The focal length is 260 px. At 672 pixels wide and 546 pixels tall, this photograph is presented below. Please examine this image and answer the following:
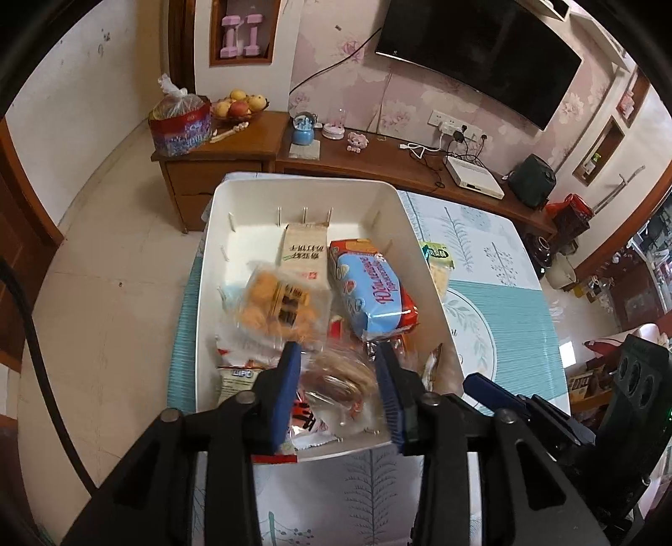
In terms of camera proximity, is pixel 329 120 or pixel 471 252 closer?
pixel 471 252

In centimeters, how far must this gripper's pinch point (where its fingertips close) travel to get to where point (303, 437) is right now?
10.9

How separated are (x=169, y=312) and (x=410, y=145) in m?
1.37

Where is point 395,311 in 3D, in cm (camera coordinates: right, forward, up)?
(5.8, 23.9, -2.5)

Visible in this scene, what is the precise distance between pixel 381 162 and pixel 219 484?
1.17 meters

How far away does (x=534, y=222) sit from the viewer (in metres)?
1.17

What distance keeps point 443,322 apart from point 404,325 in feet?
0.15

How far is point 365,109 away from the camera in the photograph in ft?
3.47

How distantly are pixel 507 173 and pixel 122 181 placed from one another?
2.50m

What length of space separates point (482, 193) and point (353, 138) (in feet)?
2.29

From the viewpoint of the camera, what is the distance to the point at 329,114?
3.437ft

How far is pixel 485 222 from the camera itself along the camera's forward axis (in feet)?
1.59

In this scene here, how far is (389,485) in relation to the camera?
22.2 cm

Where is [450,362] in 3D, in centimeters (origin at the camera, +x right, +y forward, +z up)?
(11.7, 23.5, -7.8)

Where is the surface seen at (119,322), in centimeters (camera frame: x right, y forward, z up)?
(-88.1, 79.2, -15.7)

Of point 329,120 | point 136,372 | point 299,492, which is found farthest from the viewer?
point 329,120

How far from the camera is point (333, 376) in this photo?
7.82 inches

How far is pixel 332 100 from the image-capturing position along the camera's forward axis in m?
1.01

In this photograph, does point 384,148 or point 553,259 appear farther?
point 553,259

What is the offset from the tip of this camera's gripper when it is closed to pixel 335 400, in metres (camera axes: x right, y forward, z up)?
(0.001, 0.068, -0.060)

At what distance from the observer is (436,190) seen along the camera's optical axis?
40.53 inches

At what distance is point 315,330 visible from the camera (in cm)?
23.4

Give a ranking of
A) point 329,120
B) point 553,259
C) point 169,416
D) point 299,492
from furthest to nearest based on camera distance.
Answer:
point 553,259, point 329,120, point 299,492, point 169,416

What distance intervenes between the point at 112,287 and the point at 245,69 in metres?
1.11

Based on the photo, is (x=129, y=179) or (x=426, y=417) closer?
(x=426, y=417)

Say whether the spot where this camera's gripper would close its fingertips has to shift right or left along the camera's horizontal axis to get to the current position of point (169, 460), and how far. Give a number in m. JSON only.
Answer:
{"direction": "left", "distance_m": 0.047}

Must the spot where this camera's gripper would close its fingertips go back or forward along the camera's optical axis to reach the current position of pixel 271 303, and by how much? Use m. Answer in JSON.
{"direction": "forward", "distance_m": 0.103}
